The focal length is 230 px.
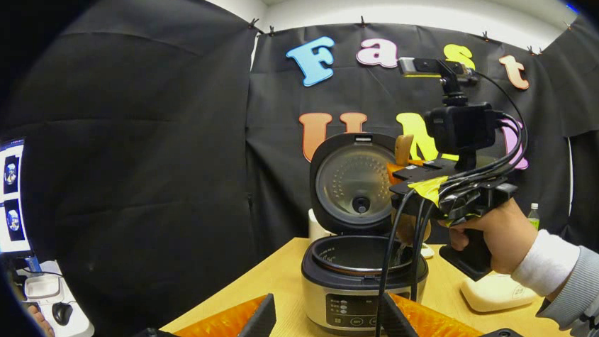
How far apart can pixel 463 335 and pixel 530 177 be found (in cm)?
126.0

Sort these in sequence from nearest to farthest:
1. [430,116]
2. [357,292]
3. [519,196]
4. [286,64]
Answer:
[430,116] → [357,292] → [519,196] → [286,64]

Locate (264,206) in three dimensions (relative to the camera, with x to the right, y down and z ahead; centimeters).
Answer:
(-17.8, 20.8, 108.9)

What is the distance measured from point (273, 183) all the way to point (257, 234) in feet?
1.004

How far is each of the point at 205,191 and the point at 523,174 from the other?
153.3 cm

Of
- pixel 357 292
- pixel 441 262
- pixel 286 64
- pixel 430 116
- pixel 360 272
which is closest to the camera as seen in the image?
pixel 430 116

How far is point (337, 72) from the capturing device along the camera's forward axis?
3.559ft

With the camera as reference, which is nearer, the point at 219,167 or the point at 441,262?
the point at 441,262

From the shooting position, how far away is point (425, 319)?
0.260ft

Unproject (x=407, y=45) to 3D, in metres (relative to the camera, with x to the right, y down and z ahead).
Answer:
(0.541, -0.818, 0.986)

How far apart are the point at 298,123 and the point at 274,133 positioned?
0.126 metres

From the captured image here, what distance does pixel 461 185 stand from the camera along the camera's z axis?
6.59 inches

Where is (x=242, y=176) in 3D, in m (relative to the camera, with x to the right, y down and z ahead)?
(-0.278, 0.037, 1.084)

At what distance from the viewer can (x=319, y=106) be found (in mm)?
1093

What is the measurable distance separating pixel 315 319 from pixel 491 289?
0.380 metres

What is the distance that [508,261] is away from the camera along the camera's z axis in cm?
12.8

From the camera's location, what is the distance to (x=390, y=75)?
1013mm

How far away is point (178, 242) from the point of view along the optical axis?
779 millimetres

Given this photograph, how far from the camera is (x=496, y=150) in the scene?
80.1cm

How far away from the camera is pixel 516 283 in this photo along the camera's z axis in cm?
25.3

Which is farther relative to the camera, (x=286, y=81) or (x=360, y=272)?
(x=286, y=81)

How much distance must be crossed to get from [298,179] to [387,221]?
63.6 cm

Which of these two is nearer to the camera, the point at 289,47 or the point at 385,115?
the point at 385,115
